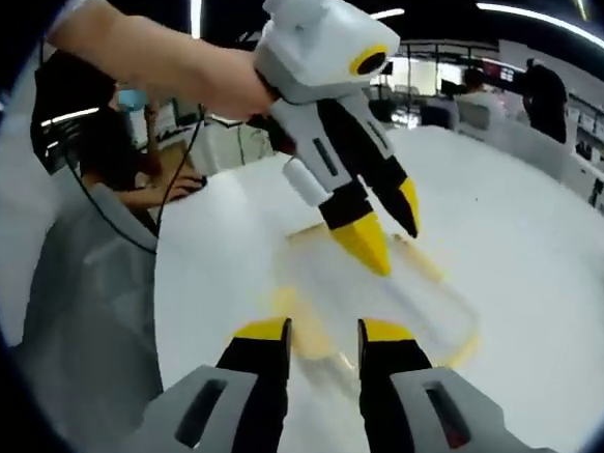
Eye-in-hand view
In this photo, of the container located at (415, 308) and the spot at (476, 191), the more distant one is the spot at (476, 191).
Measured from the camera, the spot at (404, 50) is 148.0 in away.
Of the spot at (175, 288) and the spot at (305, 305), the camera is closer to the spot at (305, 305).
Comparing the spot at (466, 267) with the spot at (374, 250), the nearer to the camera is the spot at (374, 250).
